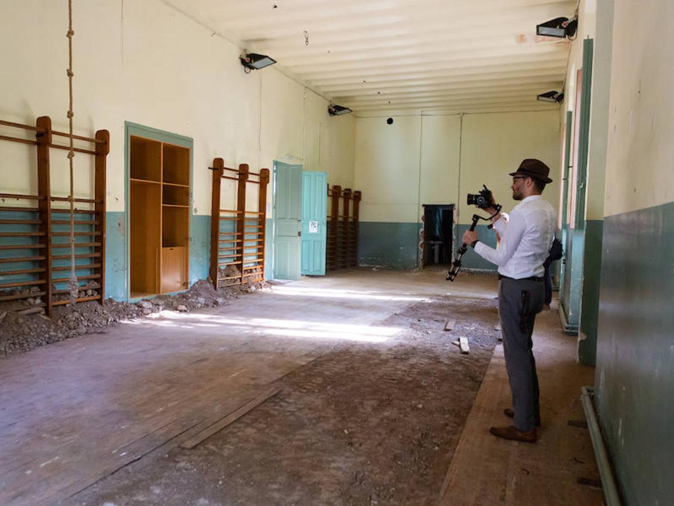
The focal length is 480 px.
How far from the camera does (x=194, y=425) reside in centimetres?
286

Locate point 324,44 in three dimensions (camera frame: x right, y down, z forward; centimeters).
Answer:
(-21, -371, 856)

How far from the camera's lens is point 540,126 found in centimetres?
1239

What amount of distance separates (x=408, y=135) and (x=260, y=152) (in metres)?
5.70

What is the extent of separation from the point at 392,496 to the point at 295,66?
9187 mm

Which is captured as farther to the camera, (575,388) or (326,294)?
(326,294)

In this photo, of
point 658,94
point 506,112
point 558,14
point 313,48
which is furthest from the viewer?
point 506,112

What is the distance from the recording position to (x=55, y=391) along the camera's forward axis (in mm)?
3375

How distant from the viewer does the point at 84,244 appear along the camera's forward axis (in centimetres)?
551

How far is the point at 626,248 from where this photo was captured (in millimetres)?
2024

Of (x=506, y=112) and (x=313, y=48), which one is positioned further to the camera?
(x=506, y=112)

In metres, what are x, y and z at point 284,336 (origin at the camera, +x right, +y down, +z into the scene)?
(-0.56, 0.89, 5.12)

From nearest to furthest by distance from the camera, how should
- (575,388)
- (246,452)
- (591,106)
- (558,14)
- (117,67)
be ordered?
1. (246,452)
2. (575,388)
3. (591,106)
4. (117,67)
5. (558,14)

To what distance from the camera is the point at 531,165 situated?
2784mm

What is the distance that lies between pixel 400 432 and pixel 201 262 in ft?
18.6

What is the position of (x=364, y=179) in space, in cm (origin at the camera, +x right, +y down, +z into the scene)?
(80, -216, 1407)

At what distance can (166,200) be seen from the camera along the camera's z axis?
303 inches

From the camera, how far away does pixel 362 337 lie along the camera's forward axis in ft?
16.9

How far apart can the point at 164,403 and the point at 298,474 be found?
4.18 feet

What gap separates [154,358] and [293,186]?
20.2 feet

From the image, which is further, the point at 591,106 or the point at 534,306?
the point at 591,106

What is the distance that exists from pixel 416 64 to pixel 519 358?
26.6 feet

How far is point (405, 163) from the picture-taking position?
13.6 m
